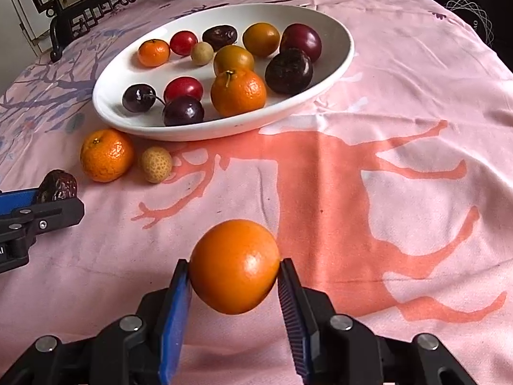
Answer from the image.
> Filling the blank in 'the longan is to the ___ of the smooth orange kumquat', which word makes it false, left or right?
Right
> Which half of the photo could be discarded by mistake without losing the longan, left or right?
Right
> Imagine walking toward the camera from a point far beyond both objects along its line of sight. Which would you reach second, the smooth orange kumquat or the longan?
The smooth orange kumquat
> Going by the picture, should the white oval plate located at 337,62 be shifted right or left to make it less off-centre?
Left
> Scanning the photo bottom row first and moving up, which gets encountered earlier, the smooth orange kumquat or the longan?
The smooth orange kumquat
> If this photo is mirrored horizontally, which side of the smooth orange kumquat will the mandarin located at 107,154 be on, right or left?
Right
